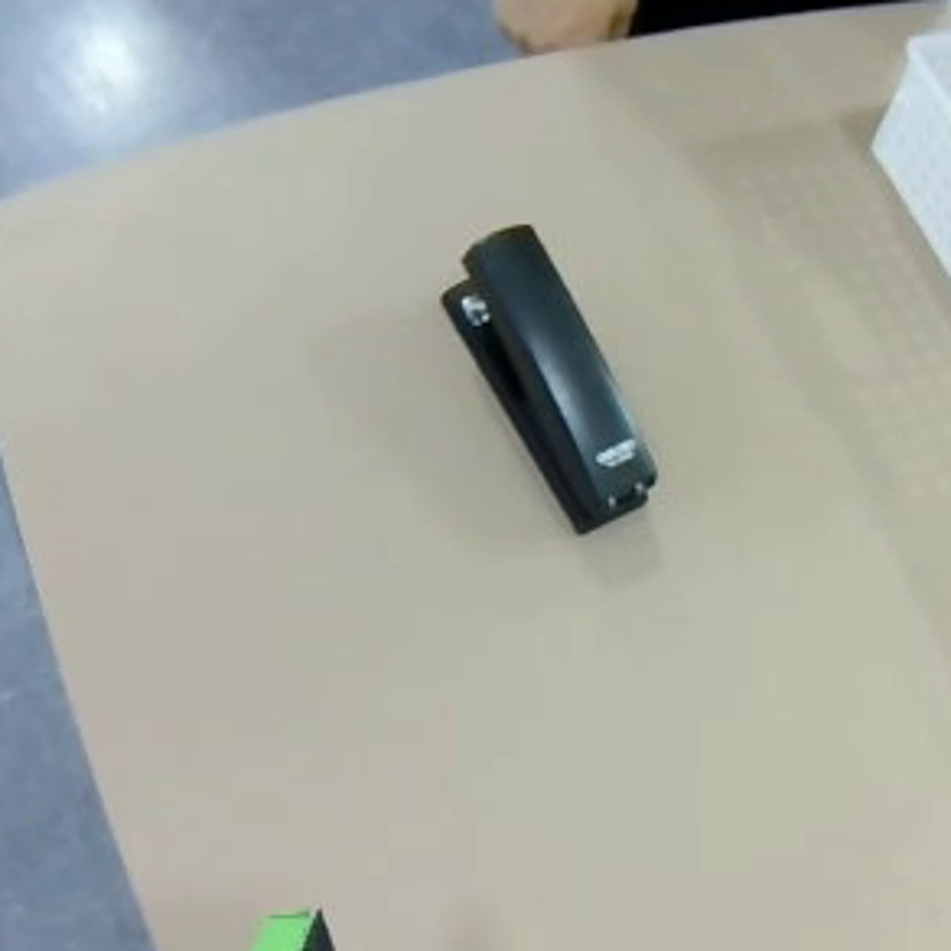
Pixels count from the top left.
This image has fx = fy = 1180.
### Give an estimate of the overall length of the black stapler. Report lengths in inches. No need to be exact.
5

### What's the depth of the black stapler in this frame (inches)? No need to be exact.
17

